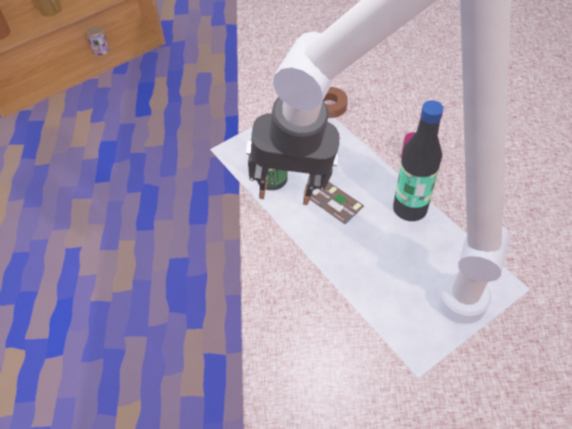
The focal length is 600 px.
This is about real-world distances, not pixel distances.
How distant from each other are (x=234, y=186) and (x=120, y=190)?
0.40m

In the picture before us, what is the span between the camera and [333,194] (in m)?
1.04

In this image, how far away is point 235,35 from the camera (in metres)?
2.59

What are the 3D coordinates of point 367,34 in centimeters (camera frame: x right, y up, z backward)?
(7.6, 16.8, -55.4)

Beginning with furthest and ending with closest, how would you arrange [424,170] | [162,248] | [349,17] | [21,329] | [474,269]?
[162,248] > [21,329] > [424,170] > [474,269] > [349,17]

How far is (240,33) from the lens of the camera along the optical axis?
1.32 metres

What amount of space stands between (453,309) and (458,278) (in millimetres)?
53

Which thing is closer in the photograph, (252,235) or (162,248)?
(252,235)

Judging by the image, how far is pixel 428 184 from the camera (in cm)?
92.5

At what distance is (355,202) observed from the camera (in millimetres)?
1027

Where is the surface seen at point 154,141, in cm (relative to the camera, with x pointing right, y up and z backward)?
(-49.2, 27.2, -222.0)

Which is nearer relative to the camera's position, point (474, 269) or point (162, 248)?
point (474, 269)

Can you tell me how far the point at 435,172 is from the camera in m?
0.91

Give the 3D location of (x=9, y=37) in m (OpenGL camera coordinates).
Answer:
(-1.011, 0.648, -2.175)

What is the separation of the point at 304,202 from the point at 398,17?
37.5cm

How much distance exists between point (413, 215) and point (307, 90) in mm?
443

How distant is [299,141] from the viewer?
0.69m

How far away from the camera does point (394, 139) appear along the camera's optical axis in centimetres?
111.5

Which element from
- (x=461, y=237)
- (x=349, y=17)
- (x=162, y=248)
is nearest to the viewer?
(x=349, y=17)

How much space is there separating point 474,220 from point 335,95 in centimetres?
52.1

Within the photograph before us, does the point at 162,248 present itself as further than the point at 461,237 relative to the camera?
Yes

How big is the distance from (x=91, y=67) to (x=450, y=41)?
1676mm

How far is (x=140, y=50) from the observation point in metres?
2.52
